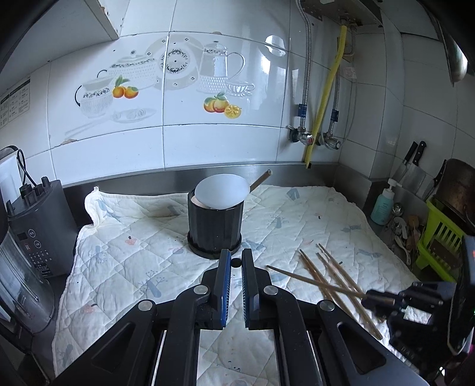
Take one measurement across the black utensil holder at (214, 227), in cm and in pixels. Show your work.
Actual size ≈ 9.9 cm
Opposite edges: (188, 223), (240, 226)
Size in the image = √((240 − 188)² + (226 − 223)²) = 52 px
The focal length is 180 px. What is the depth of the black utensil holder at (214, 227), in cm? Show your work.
Distance = focal length × actual size / size in the image = 180 × 9.9 / 52 = 34.3 cm
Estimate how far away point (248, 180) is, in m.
0.524
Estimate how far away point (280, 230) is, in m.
0.440
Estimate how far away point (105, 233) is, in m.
0.355
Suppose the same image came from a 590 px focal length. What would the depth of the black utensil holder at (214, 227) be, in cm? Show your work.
Distance = focal length × actual size / size in the image = 590 × 9.9 / 52 = 112.3 cm
